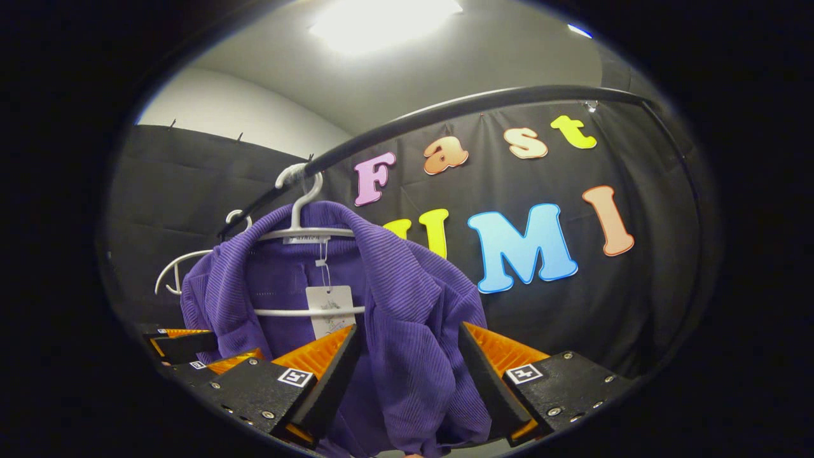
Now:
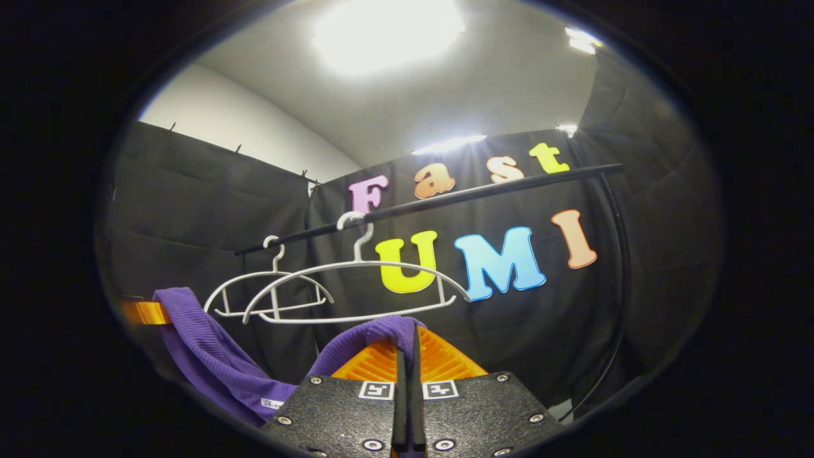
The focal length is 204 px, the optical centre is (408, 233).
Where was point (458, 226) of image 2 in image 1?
[473, 203]
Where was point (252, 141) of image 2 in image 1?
[257, 130]
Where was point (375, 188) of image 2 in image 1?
[382, 166]
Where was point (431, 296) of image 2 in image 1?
hidden
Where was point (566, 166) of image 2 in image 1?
[592, 140]
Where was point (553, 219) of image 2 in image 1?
[584, 195]
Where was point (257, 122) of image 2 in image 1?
[262, 112]
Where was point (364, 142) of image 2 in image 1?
[377, 125]
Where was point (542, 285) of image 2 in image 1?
[574, 275]
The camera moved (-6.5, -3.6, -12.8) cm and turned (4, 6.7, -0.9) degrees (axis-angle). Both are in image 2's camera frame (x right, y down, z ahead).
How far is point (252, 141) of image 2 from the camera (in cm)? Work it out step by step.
In image 1: (257, 130)
Lens distortion: too large to triangulate
Depth ≈ 134.6 cm
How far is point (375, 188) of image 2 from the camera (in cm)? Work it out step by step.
In image 1: (382, 166)
Lens distortion: too large to triangulate
Depth ≈ 120.9 cm
